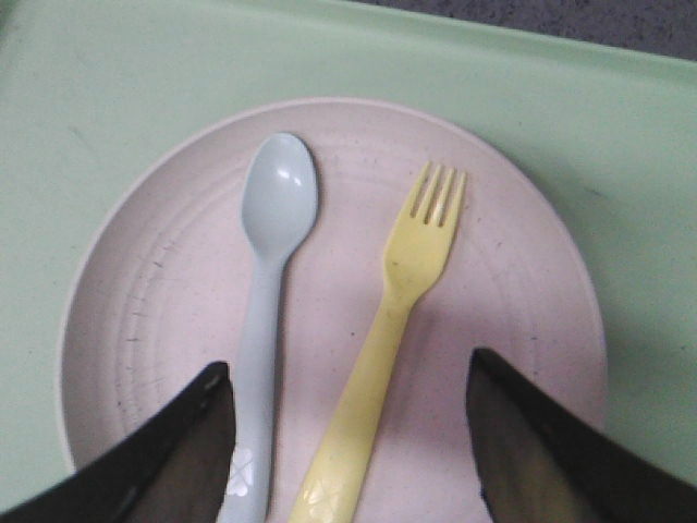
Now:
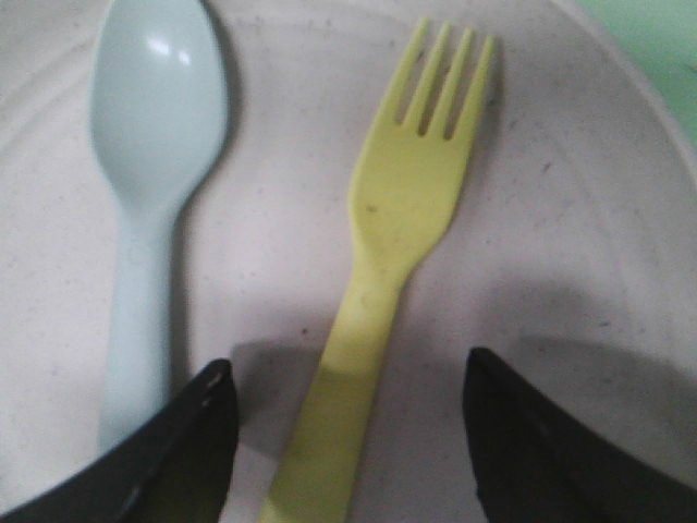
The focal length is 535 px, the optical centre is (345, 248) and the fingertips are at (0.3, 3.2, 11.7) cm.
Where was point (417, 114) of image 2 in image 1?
[424, 212]
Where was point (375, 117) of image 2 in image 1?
[399, 212]
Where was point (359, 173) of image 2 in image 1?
[389, 243]
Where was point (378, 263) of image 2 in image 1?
[398, 293]
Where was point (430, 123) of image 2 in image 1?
[431, 217]
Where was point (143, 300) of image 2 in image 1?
[264, 308]
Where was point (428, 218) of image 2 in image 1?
[428, 270]
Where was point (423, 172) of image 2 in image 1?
[425, 244]
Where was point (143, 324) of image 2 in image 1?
[262, 322]
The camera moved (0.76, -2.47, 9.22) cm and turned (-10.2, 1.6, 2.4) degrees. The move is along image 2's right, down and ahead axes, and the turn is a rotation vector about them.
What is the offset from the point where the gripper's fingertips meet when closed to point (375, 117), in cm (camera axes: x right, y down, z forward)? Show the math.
In image 1: (399, 212)
Lens distortion: small
Corrected for the turn = (399, 212) rotated by (10.2, -1.6, -2.4) degrees = (382, 112)
Disparity in x = 382 - 375 = 7 px, too small to triangulate
Depth ~ 12.5 cm
Right of the camera = (x - centre x) * depth / focal length = (375 - 345) * 12.5 / 535 = 0.7 cm
Down from the camera = (y - centre y) * depth / focal length = (117 - 248) * 12.5 / 535 = -3.1 cm
Offset = (right, down, depth) - fingertips = (0.7, -3.1, 12.5) - (0.3, 3.2, 11.7) = (0.4, -6.3, 0.8) cm
Would closing now pinch that exact spot? no
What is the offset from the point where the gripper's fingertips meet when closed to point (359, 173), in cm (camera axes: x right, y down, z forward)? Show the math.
In image 1: (389, 243)
Lens distortion: small
Corrected for the turn = (389, 243) rotated by (10.2, -1.6, -2.4) degrees = (372, 145)
Disparity in y = 145 - 173 = -28 px
Pixels from centre = 145 - 248 = -103 px
Depth = (focal length * move down - pixels from centre * move ahead) / disparity = (535 * (-2.47) - (-103) * 9.22) / (-28) = (-1321.45 - (-949.66)) / (-28) = -371.79 / (-28) = 13.3 cm
Right of the camera = (x - centre x) * depth / focal length = (359 - 345) * 13.3 / 535 = 0.3 cm
Down from the camera = (y - centre y) * depth / focal length = (173 - 248) * 13.3 / 535 = -1.9 cm
Offset = (right, down, depth) - fingertips = (0.3, -1.9, 13.3) - (0.3, 3.2, 11.7) = (0.0, -5.1, 1.6) cm
Would closing now pinch that exact spot? no
